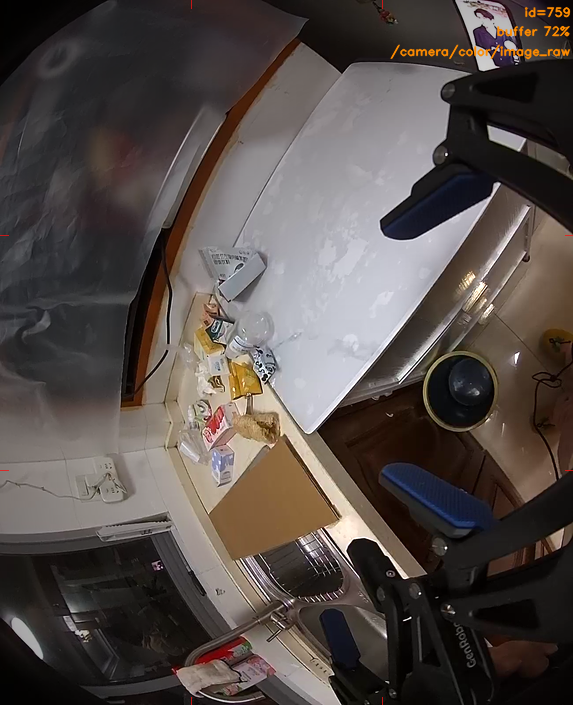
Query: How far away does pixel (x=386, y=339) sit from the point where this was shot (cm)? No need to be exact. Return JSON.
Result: {"value_cm": 31}
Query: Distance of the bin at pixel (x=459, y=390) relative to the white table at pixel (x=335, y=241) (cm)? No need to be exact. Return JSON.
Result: {"value_cm": 80}
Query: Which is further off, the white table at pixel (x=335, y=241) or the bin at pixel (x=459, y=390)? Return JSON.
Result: {"value": "bin"}
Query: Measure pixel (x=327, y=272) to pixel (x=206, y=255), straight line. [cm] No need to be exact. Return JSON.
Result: {"value_cm": 28}
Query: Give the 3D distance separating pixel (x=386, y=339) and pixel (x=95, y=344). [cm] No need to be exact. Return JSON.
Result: {"value_cm": 52}
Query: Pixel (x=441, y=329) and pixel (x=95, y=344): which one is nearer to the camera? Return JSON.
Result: {"value": "pixel (x=95, y=344)"}
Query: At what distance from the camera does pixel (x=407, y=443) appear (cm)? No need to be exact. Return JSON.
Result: {"value_cm": 58}
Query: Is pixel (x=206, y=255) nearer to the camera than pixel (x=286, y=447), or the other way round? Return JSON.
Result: {"value": "pixel (x=286, y=447)"}
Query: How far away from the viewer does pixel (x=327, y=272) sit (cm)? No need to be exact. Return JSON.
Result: {"value_cm": 37}
